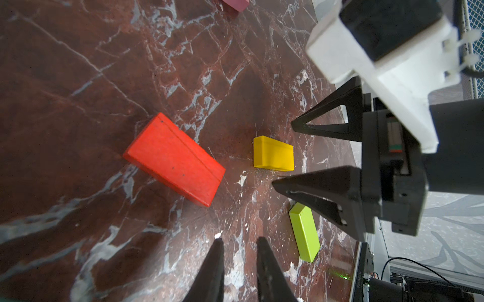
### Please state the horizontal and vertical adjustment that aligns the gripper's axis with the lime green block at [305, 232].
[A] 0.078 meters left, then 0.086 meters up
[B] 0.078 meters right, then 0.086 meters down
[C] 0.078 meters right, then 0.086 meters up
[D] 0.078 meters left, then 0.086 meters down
B

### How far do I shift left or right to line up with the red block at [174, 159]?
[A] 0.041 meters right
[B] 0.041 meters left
B

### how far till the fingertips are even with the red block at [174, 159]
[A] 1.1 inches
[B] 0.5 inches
A

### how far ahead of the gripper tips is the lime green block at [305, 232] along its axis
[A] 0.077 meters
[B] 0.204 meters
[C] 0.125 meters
A

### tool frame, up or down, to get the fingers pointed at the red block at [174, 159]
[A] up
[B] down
A

